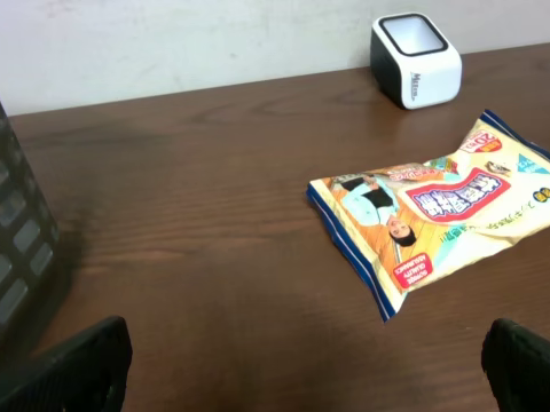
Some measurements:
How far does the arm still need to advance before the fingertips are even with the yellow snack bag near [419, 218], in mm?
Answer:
Approximately 191 mm.
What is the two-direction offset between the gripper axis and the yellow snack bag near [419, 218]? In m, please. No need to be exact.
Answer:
In the gripper's own frame, pointing the fingers straight at the yellow snack bag near [419, 218] calls for a shift of 0.09 m to the right and 0.07 m down.
